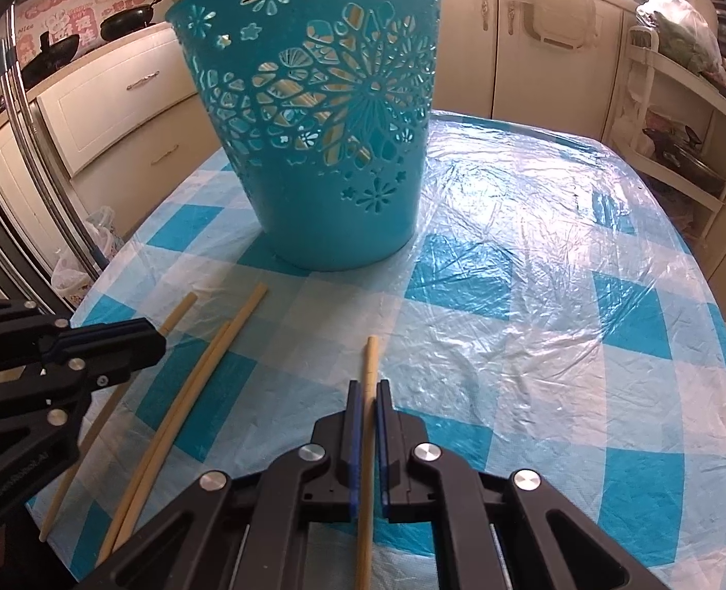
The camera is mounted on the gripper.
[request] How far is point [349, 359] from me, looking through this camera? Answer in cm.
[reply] 14 centimetres
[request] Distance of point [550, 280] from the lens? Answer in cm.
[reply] 16 centimetres
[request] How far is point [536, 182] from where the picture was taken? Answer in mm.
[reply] 227 millimetres
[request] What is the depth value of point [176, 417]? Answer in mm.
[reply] 122 millimetres
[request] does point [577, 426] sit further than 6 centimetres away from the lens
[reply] yes
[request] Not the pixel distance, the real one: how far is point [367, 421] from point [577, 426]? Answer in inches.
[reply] 4 inches
